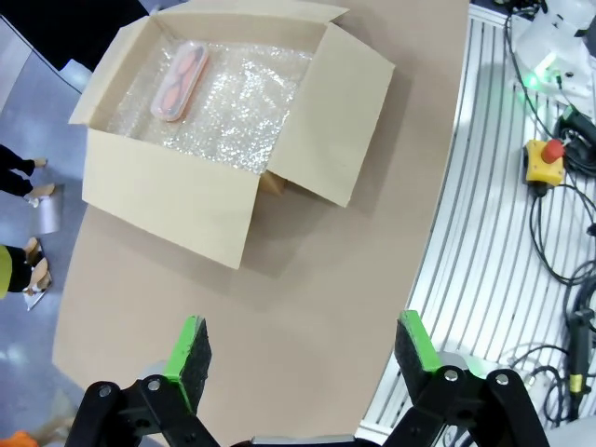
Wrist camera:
Operator: Am I right that the spot at (32, 85) is closer to the camera than the spot at (400, 127), or not? Return JSON.
Robot: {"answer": false}
Operator: Which is nearer to us in this shot, the spot at (74, 95) or the spot at (405, 145)? Return JSON.
Robot: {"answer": "spot at (405, 145)"}
Operator: farther from camera: the spot at (313, 253) or the spot at (535, 209)? Return JSON.
Robot: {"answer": "spot at (535, 209)"}
Operator: Report the depth value at the spot at (216, 125). [centimeters] Return JSON.
Robot: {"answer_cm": 53.8}
Operator: What is the direct line distance between the spot at (74, 95) and the spot at (400, 127), in centimeters? Return JSON.
Robot: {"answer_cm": 230.7}
